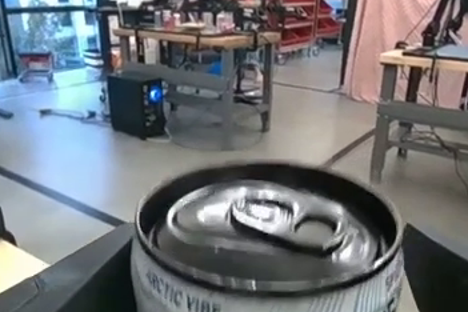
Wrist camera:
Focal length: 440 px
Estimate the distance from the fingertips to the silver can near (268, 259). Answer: Approx. 28 millimetres.
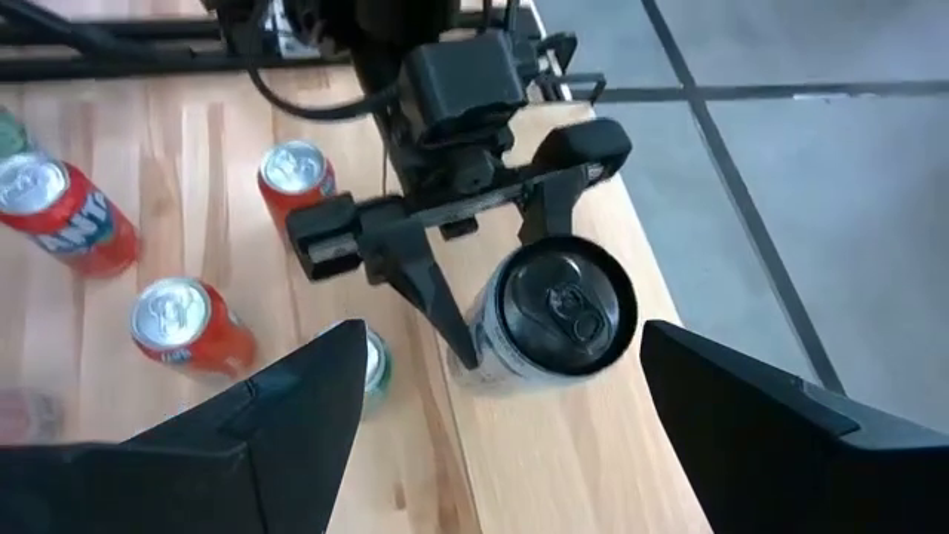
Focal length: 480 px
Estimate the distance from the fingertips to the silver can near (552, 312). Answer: Approx. 69 millimetres.
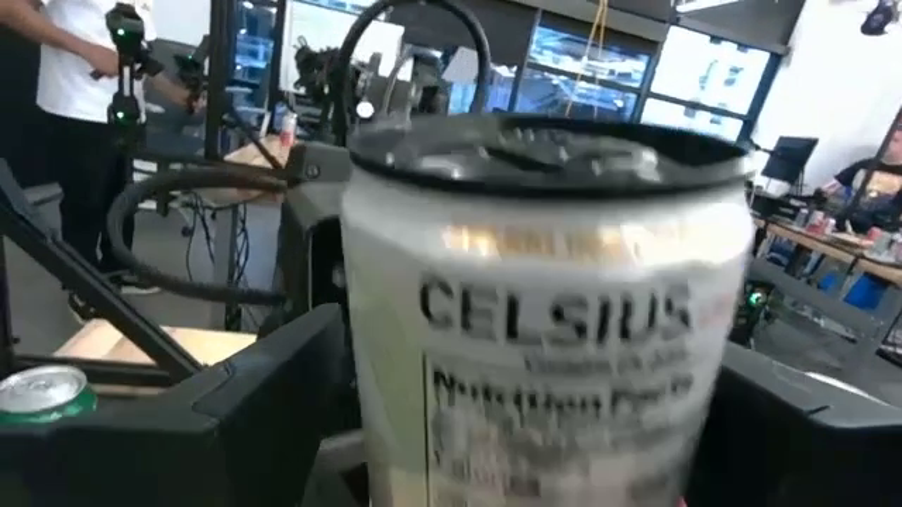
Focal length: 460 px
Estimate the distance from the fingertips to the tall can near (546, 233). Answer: Approx. 63 millimetres.
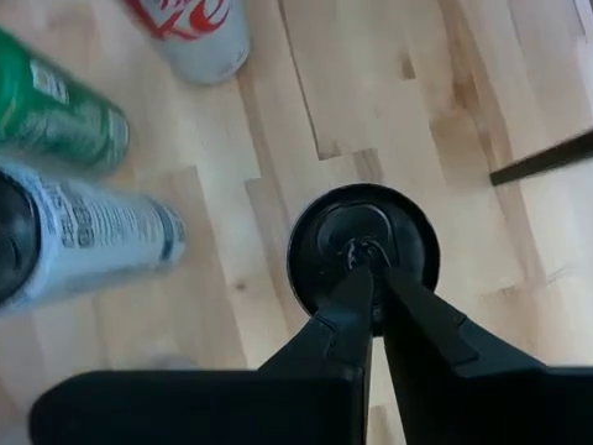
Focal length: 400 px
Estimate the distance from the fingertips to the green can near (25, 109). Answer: Approx. 188 millimetres.
